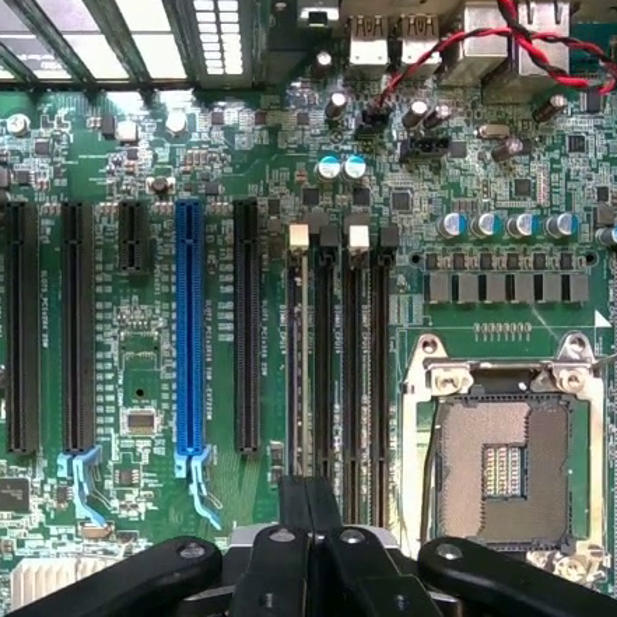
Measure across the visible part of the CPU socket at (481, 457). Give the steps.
True span ≈ 7.8 cm
Edge pixels: (402, 457), (605, 457)
Span in pixels = 605 - 402 = 203 px
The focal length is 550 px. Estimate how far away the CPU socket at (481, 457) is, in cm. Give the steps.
Depth = focal length · true span / span in pixels = 550 · 7.8 / 203 = 21.1 cm
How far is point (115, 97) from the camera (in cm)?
20.4
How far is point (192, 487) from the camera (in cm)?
19.1
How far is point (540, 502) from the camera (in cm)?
20.5
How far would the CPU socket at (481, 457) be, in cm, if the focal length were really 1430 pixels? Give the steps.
Depth = focal length · true span / span in pixels = 1430 · 7.8 / 203 = 54.9 cm
